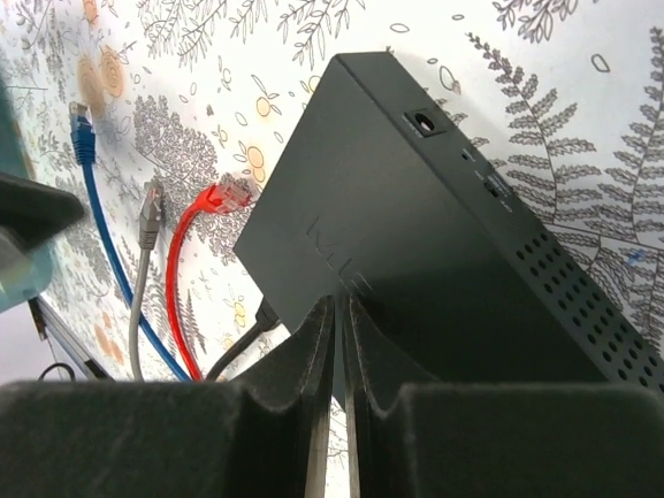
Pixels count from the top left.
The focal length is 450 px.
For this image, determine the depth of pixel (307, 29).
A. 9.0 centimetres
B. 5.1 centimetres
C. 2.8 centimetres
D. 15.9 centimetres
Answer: D.
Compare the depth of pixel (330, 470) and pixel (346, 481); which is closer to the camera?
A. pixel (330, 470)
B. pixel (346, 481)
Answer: B.
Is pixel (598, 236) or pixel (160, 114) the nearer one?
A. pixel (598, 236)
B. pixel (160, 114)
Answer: A.
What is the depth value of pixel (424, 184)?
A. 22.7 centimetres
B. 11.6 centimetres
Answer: B.
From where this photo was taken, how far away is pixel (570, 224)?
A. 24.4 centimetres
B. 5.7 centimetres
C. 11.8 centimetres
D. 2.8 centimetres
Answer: C.
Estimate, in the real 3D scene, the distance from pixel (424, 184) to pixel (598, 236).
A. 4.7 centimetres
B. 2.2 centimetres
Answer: A.
